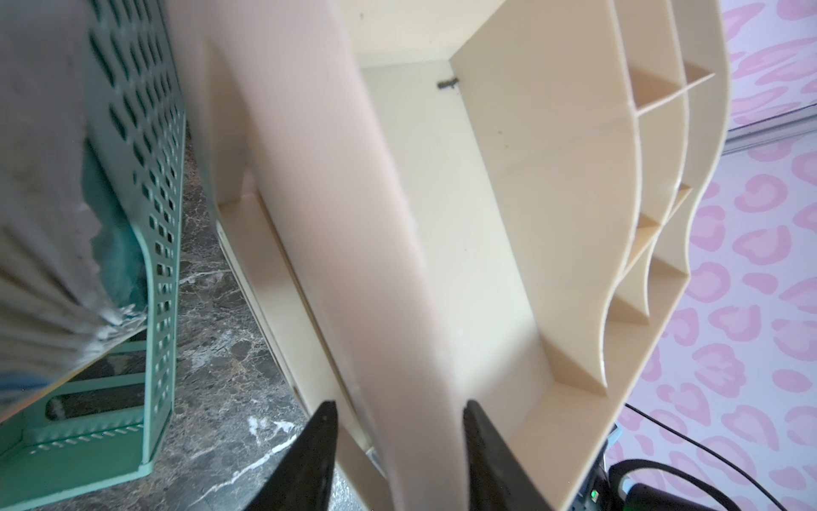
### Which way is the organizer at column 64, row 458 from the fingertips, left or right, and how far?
Around 0.206 metres left.

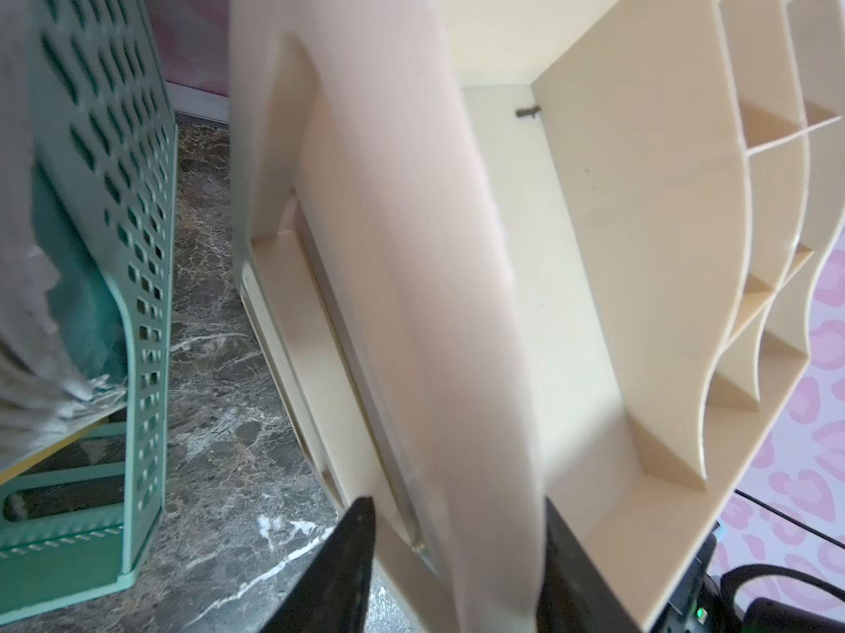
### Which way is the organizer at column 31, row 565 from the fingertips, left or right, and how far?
Around 0.211 metres left.

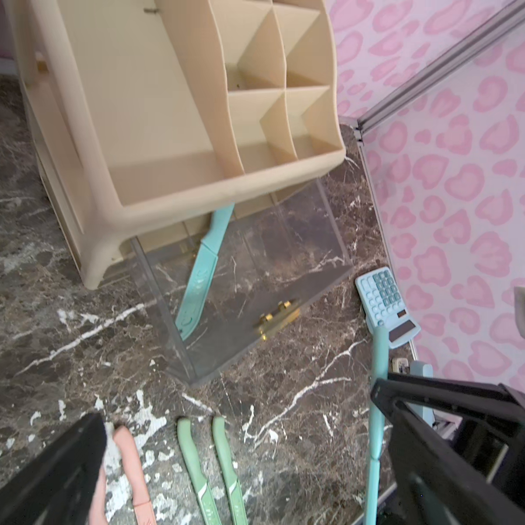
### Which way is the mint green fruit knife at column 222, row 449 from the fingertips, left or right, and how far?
Around 0.032 metres left.

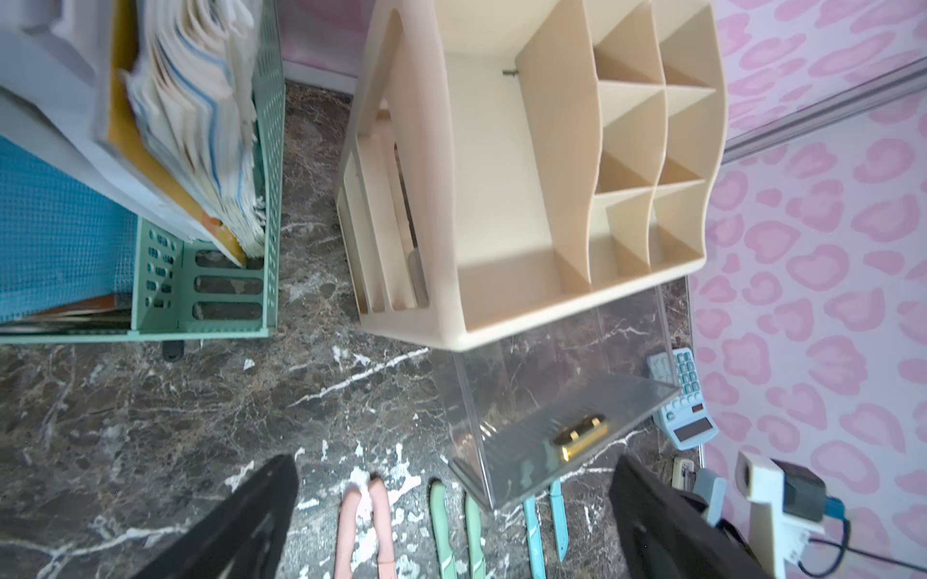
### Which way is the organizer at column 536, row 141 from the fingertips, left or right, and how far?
Around 0.051 metres right.

